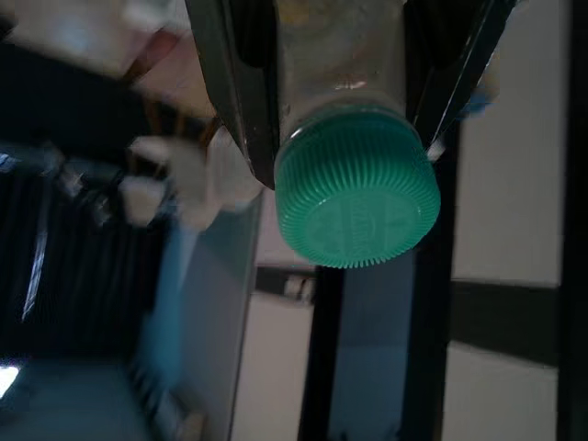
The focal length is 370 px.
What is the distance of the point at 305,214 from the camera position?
67mm

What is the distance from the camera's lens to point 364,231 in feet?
0.237

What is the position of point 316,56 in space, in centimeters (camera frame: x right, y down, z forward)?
(0.5, -3.1, 6.7)

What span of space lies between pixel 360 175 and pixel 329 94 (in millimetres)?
18

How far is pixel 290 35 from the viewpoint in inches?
2.58

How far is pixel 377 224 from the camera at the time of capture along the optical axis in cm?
7.0

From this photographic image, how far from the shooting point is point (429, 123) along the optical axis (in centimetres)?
7.8

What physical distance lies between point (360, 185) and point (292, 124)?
19 millimetres

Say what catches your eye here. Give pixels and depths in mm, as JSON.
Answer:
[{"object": "green cap", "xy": [357, 187], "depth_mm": 62}]

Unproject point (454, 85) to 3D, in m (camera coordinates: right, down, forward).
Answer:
(0.032, -0.027, 0.070)

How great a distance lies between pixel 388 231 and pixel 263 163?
0.032 metres

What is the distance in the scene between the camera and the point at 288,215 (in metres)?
0.069

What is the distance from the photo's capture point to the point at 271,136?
3.03 inches

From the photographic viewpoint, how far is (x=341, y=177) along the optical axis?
6.2 cm
